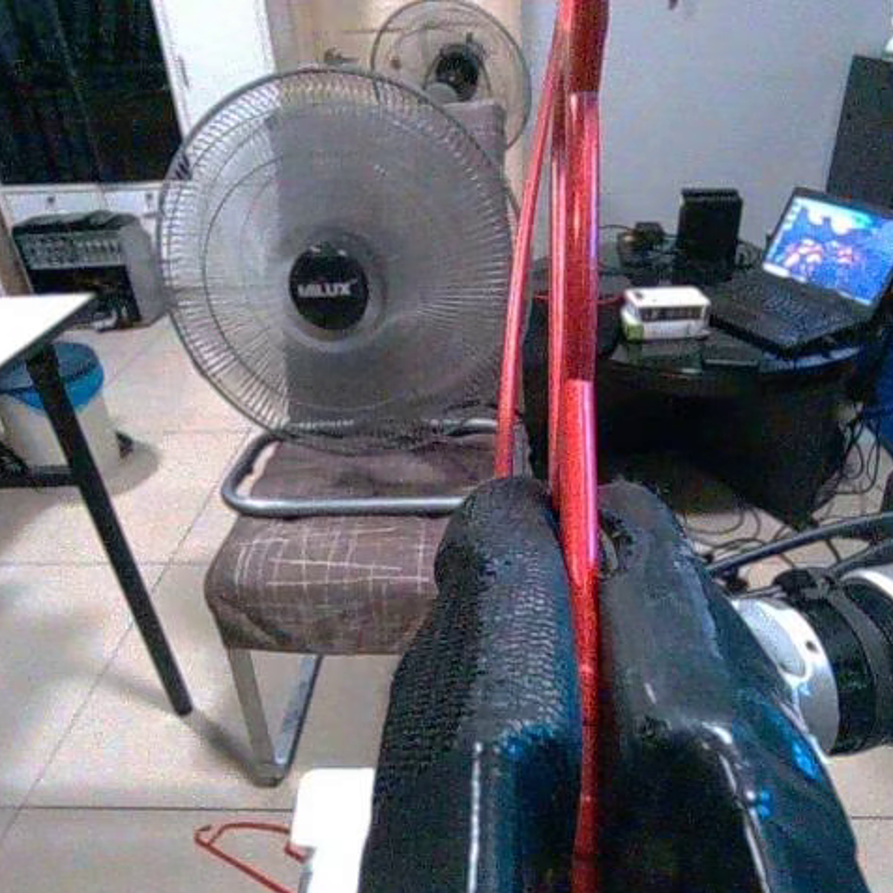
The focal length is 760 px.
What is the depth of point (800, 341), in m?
1.428
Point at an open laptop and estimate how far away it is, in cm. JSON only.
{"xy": [815, 263], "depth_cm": 161.1}
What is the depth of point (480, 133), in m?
1.044
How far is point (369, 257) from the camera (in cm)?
87.7
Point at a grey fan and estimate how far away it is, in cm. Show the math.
Pixel: (337, 263)
Opposite edges: (315, 439), (350, 71)
Size in the image = sqrt((350 - 315)**2 + (439 - 71)**2) = 370 px
Actual size ~ 45.3 cm
Distance = focal length * actual size / size in the image = 760 * 45.3 / 370 = 93.0 cm
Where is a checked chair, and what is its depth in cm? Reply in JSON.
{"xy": [334, 583], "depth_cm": 96.8}
